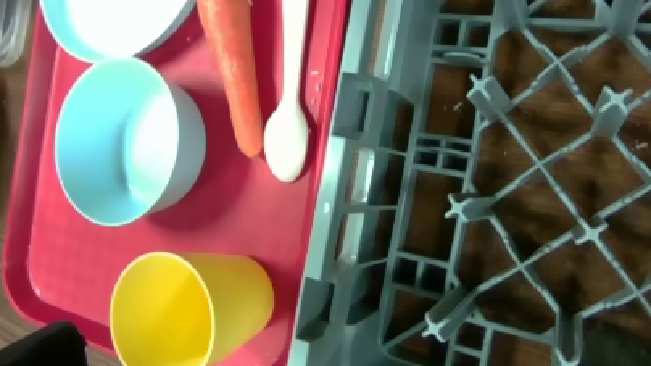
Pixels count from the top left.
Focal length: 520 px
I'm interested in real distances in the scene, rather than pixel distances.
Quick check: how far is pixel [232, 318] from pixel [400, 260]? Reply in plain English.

distance from pixel [232, 318] to pixel [400, 260] is roughly 10.2 cm

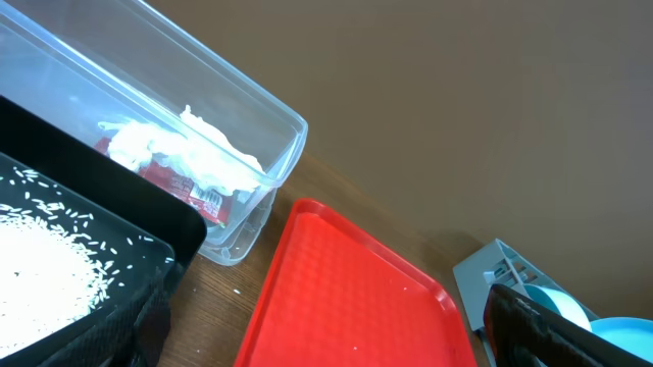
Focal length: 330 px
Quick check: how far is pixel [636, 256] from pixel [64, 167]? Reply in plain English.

distance from pixel [636, 256] to pixel [64, 167] is roughly 90.6 cm

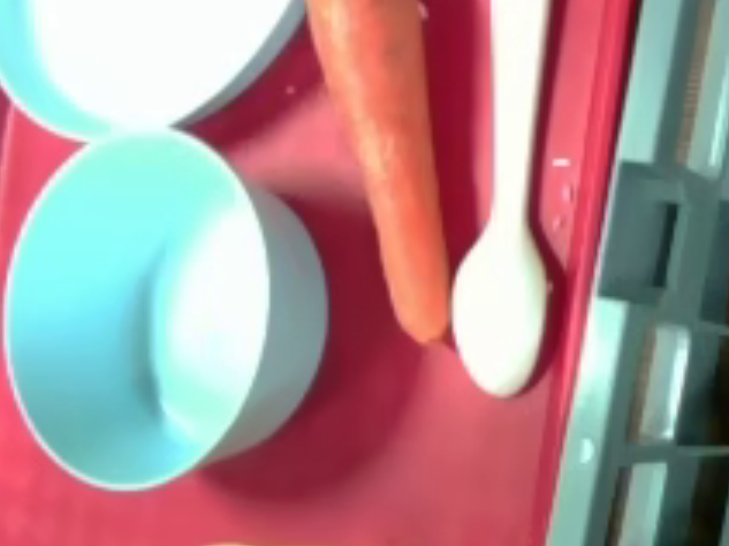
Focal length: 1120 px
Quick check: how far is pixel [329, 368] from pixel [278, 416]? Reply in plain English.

distance from pixel [329, 368] to pixel [278, 416] is roughly 2.7 cm

